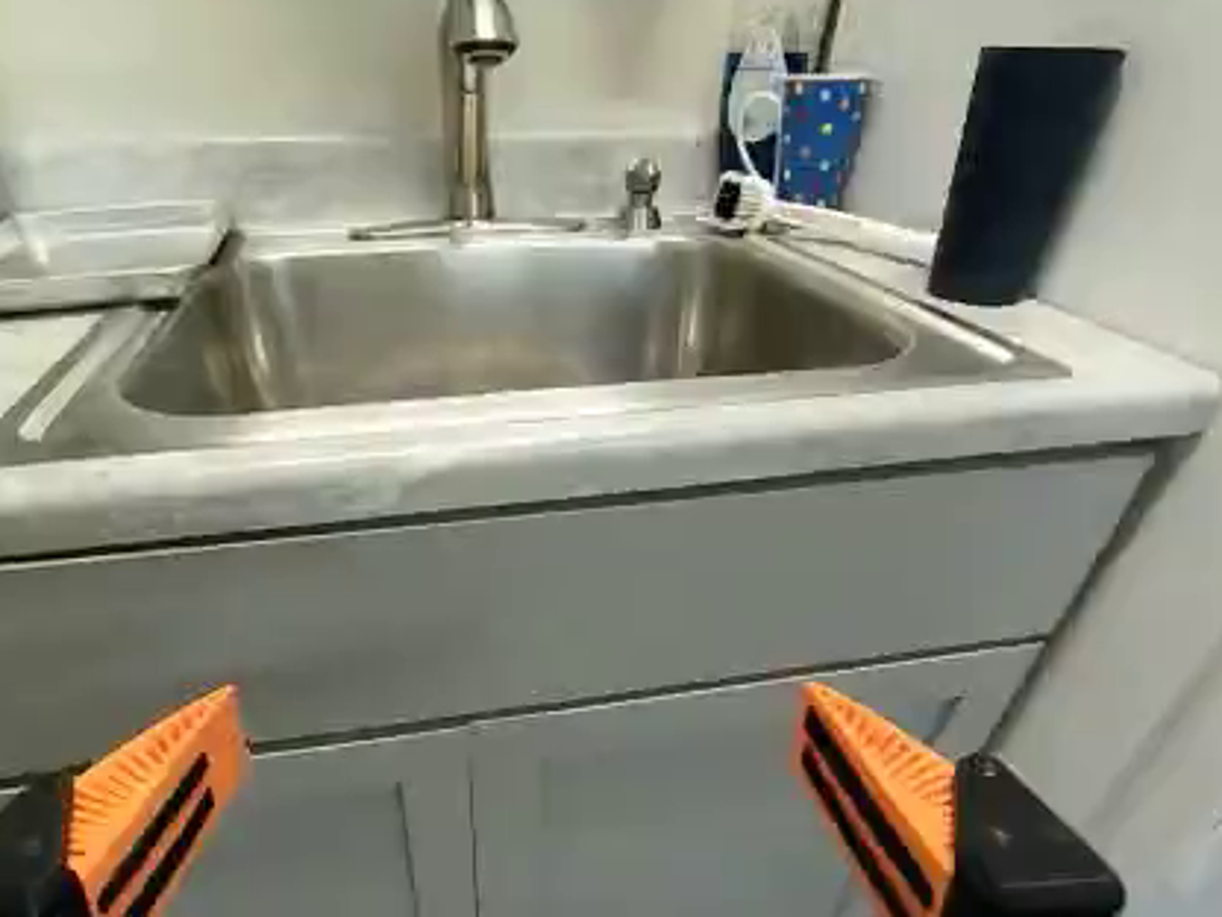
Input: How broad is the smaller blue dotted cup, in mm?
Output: 80mm
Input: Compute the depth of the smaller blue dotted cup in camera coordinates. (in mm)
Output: 700mm
